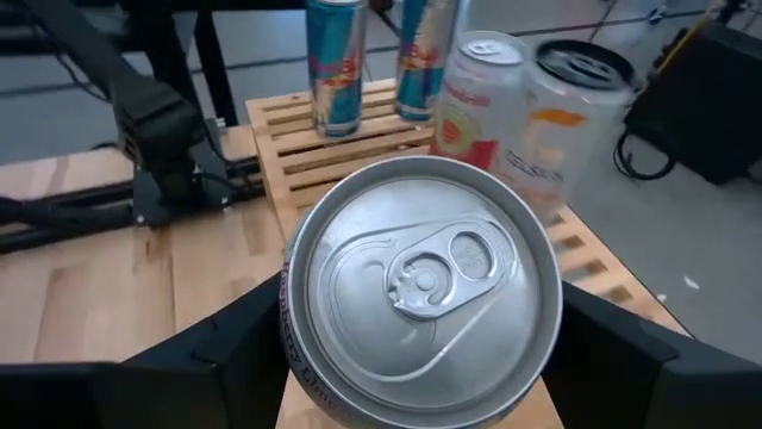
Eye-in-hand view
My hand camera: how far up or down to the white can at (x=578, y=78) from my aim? 5.3 cm up
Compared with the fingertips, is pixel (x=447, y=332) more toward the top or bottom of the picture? bottom
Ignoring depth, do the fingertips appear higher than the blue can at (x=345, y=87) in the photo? no
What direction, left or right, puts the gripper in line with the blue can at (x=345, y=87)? left
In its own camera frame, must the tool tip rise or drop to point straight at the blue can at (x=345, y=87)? up
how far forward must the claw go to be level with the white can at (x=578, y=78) 11.8 cm
